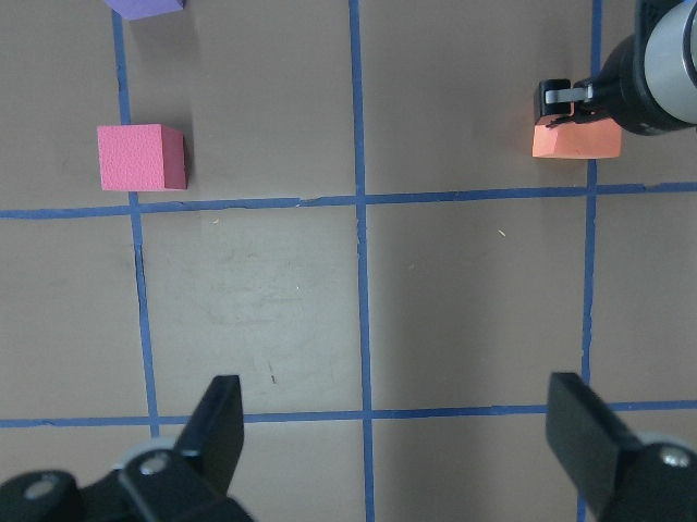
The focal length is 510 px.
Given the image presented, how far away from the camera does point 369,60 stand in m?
0.512

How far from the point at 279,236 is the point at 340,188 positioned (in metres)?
0.082

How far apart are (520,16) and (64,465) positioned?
2.270 feet

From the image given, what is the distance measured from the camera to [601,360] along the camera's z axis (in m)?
0.552

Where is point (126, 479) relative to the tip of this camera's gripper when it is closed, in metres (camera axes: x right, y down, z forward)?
(-0.054, 0.002, -0.065)

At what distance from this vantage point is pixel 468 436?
0.567 meters

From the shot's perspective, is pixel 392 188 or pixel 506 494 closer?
pixel 392 188

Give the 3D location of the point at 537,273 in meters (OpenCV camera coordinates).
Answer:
(0.191, 0.015, 0.540)

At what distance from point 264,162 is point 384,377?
26.5 centimetres

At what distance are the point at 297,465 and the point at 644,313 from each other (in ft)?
1.360

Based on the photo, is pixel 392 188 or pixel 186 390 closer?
pixel 392 188

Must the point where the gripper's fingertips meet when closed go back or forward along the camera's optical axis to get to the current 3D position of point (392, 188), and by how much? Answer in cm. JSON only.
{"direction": "forward", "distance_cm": 37.1}

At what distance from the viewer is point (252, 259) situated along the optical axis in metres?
0.542

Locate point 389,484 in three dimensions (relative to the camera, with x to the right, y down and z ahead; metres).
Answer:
(0.036, 0.255, 0.576)

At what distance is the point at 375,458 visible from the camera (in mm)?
572

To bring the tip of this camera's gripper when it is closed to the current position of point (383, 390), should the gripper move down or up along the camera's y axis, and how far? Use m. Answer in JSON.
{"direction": "down", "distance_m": 0.107}

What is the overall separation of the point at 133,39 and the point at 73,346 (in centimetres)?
33.3

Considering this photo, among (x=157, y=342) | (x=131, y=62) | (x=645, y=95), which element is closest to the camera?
(x=645, y=95)

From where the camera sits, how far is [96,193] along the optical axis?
1.754 feet

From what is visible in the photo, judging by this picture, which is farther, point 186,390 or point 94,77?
point 186,390

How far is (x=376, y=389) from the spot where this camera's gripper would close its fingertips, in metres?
0.415

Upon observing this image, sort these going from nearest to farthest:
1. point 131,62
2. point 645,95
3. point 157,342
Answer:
point 645,95
point 131,62
point 157,342

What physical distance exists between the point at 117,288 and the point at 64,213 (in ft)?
0.313

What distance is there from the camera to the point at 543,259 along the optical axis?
1.765ft

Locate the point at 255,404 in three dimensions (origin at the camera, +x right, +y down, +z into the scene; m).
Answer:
(-0.113, 0.161, 0.565)

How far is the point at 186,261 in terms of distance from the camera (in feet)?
1.783

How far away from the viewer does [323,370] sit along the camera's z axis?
55.9cm
